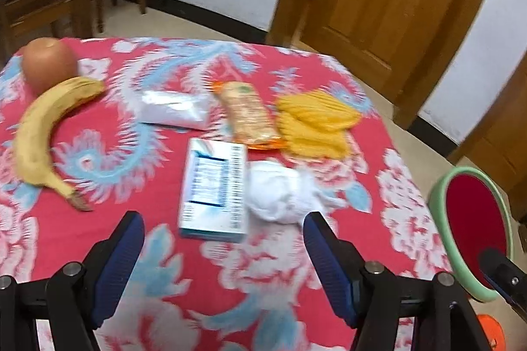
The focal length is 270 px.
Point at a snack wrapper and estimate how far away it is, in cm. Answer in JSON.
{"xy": [248, 114], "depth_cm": 27.1}
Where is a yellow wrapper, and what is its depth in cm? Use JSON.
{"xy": [315, 123], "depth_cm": 27.0}
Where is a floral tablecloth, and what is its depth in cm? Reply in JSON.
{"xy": [164, 291], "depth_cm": 16.6}
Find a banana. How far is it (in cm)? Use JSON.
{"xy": [43, 136], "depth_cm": 20.4}
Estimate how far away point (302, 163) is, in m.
0.267
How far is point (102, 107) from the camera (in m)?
0.270
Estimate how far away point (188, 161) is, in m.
0.221
